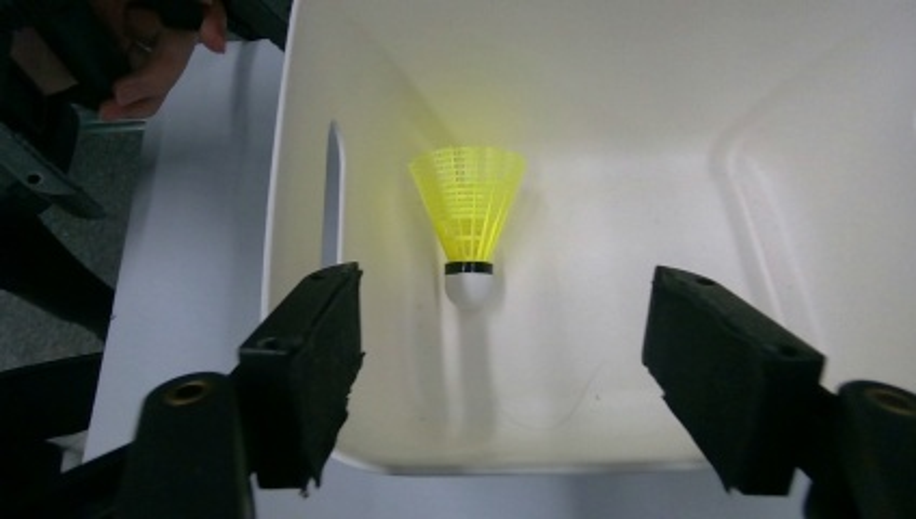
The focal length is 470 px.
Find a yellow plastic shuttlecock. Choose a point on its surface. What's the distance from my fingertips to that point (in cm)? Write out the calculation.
Where the fingertips would meet: at (494, 295), depth: about 11.2 cm
Yellow plastic shuttlecock: at (465, 176), depth: about 24.1 cm
Ahead = object depth - fingertip depth = 24.1 - 11.2 = 12.9 cm
Right of the fingertips: about -0.4 cm
Down from the fingertips: about -5.2 cm
Straight-line distance = sqrt(ahead^2 + right^2 + down^2) = sqrt(12.9^2 + (-0.4)^2 + (-5.2)^2) = 13.9 cm
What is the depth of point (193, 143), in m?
0.314
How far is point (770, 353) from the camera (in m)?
0.068
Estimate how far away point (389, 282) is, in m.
0.226
